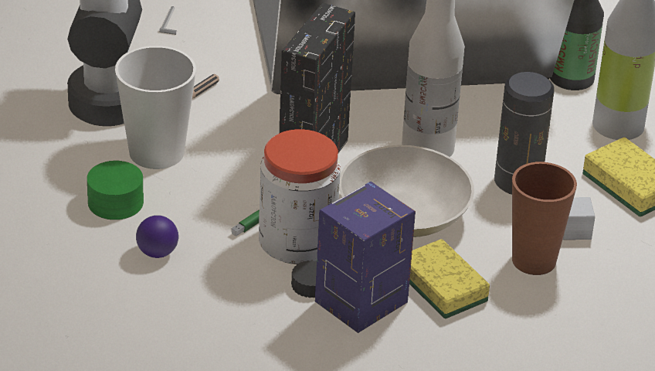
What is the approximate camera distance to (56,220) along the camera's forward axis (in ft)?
7.249

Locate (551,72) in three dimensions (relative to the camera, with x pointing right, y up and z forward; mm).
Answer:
(263, 133, 2434)

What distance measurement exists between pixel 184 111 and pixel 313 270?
24.6 cm

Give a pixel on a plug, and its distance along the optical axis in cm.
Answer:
[246,223], 220.2 cm

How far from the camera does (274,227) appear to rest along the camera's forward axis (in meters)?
2.141

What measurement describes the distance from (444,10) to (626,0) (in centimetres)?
21.3

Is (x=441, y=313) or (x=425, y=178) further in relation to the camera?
(x=425, y=178)

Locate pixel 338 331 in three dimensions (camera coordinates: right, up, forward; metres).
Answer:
(0.011, -0.147, 2.089)

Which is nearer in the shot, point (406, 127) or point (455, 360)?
point (455, 360)

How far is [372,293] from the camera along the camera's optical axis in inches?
81.51

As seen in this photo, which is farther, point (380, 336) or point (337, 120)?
point (337, 120)

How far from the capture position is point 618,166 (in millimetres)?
2278

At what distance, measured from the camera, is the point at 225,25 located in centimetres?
251.5

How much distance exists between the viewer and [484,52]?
7.823 feet

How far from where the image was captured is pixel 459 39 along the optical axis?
223.9cm

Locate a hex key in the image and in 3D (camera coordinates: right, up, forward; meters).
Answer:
[166,22], at (-0.194, 0.196, 2.506)

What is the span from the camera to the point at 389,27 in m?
2.323

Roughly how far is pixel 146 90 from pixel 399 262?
34.4cm

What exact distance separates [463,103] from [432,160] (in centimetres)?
15.9
